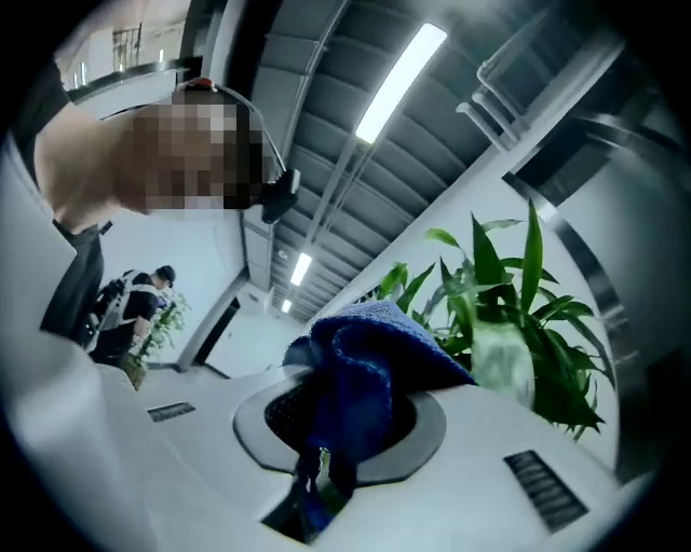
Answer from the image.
Does the surface at (236, 225) appear deeper in the image than the cloth at (367, 368)? (yes/no)

yes

Can you tell how far the surface at (406, 191) is from the camera? Tell me briefly.

Maybe 1.89 m.

In the actual world, the surface at (322, 162) is how far from the cloth at (367, 368)? Answer in a sentence.

It comes to 2.43 m.

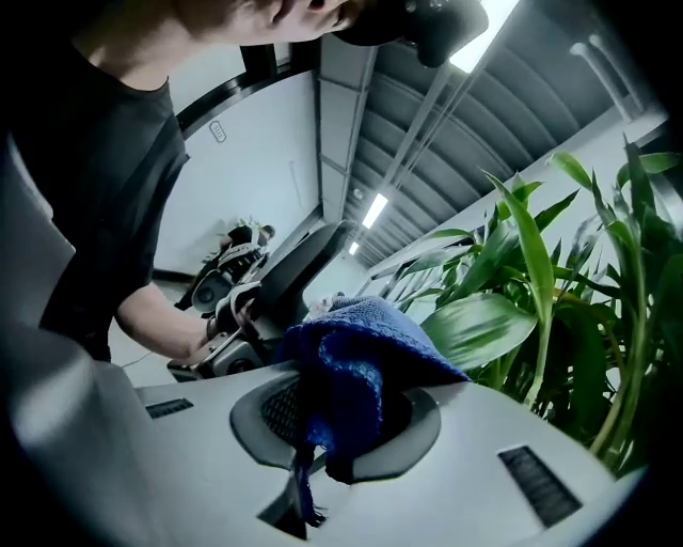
Does the surface at (307, 220) appear deeper in the image than the surface at (278, 172)? (yes/no)

yes

Can you tell how far the surface at (366, 162) is from the camera? Tell me briefly.

Maybe 2.55 m.

In the actual world, the surface at (307, 220) is how far from the surface at (278, 172)? Answer in a sentence.

It comes to 2.46 m.

